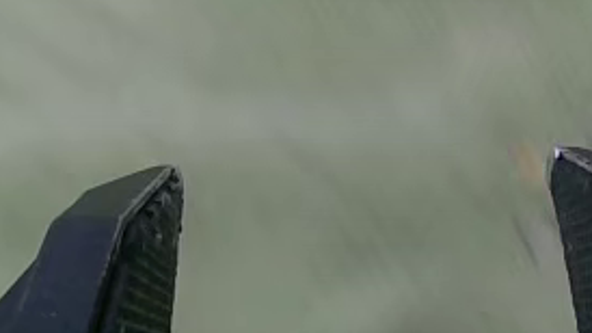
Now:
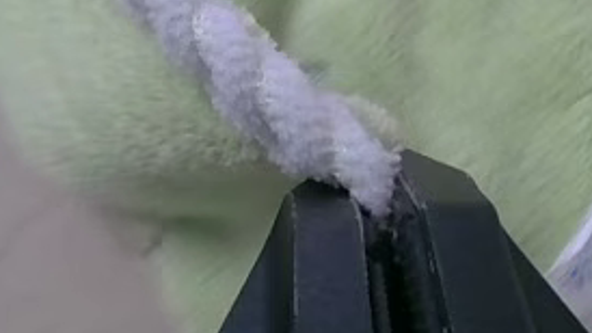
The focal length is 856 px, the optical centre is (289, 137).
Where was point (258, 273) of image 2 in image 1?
on the gripper
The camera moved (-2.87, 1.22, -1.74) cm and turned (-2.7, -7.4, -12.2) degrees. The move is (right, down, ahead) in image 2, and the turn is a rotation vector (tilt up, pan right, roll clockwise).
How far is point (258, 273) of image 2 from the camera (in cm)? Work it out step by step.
In image 1: it moves with the camera, so can't triangulate
Depth by eye ≈ 7.2 cm
